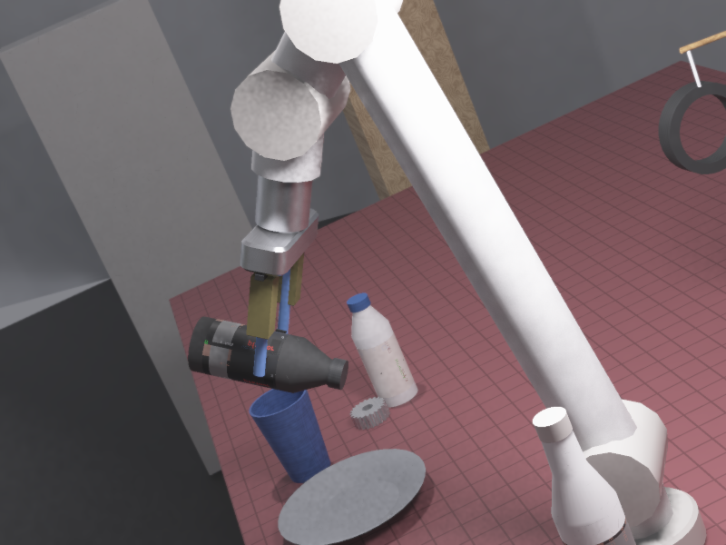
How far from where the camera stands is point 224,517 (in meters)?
3.562

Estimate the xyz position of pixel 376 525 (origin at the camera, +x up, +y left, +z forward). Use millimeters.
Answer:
(-285, -15, 1533)

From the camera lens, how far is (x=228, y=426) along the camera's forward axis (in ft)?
6.539

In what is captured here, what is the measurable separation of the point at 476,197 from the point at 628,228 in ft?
3.078

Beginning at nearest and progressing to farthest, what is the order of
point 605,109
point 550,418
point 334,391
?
point 550,418 < point 334,391 < point 605,109

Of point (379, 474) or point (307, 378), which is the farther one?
point (379, 474)

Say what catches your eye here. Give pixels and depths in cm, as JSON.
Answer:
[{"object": "bottle", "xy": [579, 488], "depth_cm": 116.7}, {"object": "cup", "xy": [291, 432], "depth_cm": 170.6}]

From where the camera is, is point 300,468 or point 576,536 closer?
point 576,536

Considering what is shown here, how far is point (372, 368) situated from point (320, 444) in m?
0.141

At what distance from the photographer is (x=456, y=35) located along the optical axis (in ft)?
16.537

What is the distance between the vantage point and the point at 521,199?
2.381m

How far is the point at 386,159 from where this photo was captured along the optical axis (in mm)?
2960

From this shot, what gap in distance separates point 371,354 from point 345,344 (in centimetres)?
29.1

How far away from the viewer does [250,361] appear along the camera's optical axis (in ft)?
4.383

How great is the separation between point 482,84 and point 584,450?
12.896 feet

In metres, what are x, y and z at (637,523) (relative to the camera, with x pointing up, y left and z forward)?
(-0.235, -0.257, 1.273)

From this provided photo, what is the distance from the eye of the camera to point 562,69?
16.340 ft

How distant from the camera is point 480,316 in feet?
6.551
